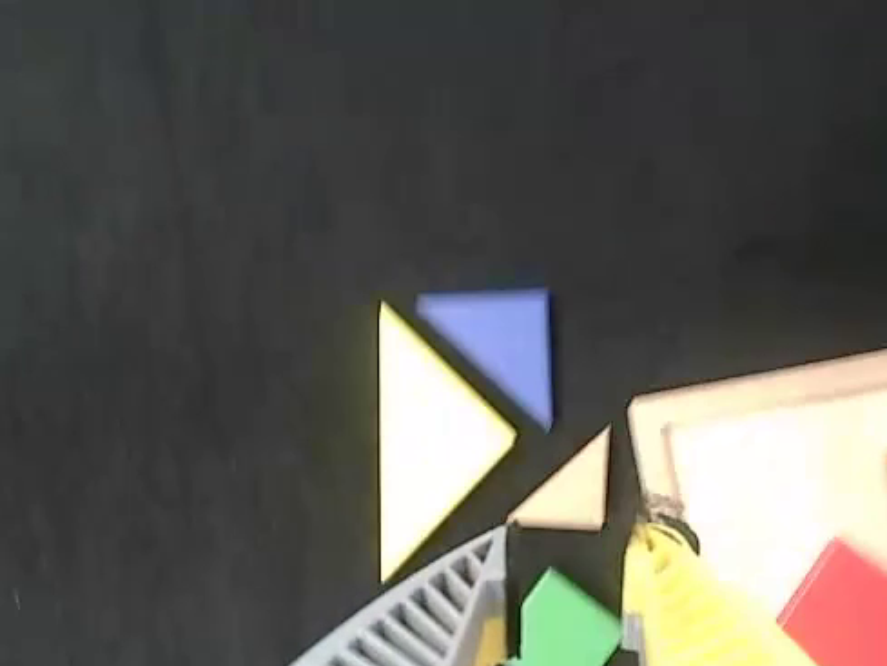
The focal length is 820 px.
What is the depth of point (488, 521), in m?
0.299
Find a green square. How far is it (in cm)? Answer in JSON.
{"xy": [565, 637], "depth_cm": 29.0}
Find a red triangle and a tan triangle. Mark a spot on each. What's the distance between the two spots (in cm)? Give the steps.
Red triangle: at (873, 617), depth ≈ 28.5 cm
Tan triangle: at (574, 490), depth ≈ 29.2 cm
Gap in the image plane ≈ 11.1 cm
Depth gap = 29.2 − 28.5 = 0.7 cm
Straight-line distance = √(gap in the image plane² + depth gap²) = √(11.1² + 0.7²) = 11.1 cm
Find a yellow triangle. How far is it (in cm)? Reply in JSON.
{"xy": [430, 438], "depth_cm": 29.6}
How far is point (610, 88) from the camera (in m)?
0.308
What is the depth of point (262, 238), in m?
0.309
